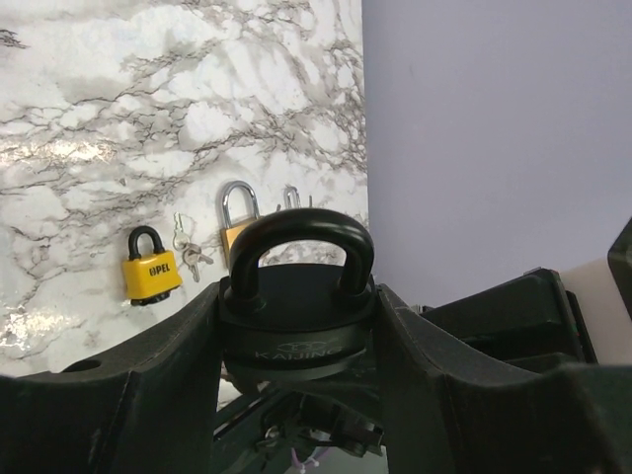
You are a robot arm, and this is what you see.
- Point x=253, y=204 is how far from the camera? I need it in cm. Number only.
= 48.2
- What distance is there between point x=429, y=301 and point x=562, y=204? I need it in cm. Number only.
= 29.5
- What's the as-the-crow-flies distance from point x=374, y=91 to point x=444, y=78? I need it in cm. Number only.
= 13.6
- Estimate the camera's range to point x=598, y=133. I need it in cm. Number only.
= 57.7
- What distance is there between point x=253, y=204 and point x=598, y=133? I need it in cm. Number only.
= 52.6
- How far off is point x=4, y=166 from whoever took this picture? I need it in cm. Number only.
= 27.4
